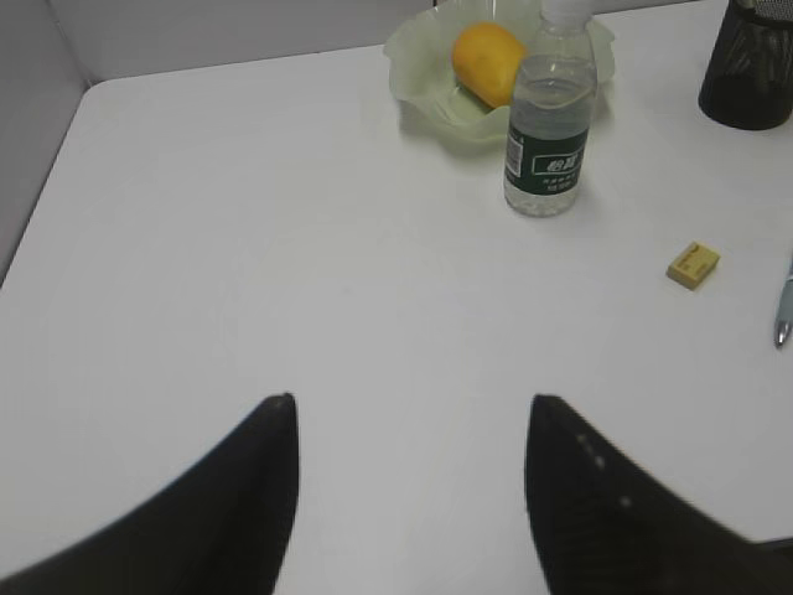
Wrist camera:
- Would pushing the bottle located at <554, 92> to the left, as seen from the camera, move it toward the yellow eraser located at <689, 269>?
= no
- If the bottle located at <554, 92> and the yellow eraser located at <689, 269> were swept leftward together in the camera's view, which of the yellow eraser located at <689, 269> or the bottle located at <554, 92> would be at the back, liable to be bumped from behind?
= the yellow eraser
